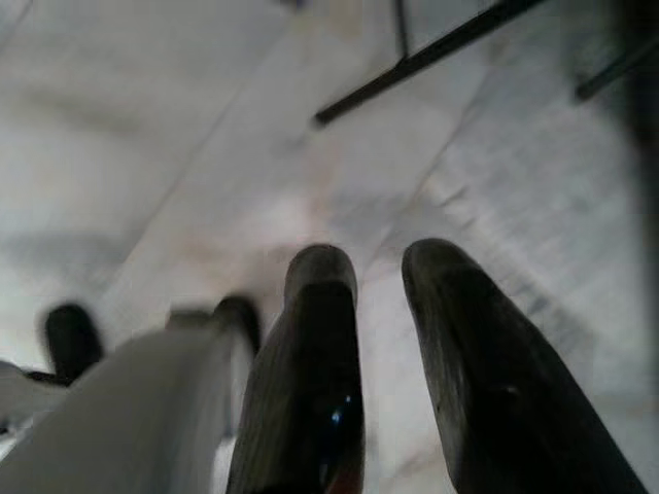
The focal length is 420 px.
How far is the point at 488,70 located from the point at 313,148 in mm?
321

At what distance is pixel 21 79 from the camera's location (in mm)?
608

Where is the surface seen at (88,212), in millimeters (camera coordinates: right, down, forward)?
(-365, -46, 619)

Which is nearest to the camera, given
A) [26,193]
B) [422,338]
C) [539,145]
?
[422,338]

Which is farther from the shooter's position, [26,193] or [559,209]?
[559,209]

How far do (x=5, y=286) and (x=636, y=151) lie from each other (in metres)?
1.072

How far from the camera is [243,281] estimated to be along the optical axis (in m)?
0.641

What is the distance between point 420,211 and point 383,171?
88 mm

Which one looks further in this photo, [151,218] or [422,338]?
[151,218]

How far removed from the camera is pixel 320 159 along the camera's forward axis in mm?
645

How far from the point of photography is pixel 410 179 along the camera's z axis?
66.0 cm

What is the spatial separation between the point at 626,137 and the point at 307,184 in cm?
58.3

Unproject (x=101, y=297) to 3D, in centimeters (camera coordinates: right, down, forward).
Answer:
(-34.8, 8.4, 62.5)

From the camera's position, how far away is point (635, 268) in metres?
0.733

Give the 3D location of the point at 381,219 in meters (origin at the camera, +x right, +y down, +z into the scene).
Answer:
(0.081, -0.037, 0.662)

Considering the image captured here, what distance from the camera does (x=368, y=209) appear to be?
0.658 m

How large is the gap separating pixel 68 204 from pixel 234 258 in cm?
25.9

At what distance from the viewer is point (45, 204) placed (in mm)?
614

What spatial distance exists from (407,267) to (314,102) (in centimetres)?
58.6

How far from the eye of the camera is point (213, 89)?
0.626m

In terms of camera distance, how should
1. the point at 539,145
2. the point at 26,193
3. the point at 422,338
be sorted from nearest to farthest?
the point at 422,338
the point at 26,193
the point at 539,145

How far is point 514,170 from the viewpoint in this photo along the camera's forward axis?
683 millimetres

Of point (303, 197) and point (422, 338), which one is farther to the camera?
point (303, 197)
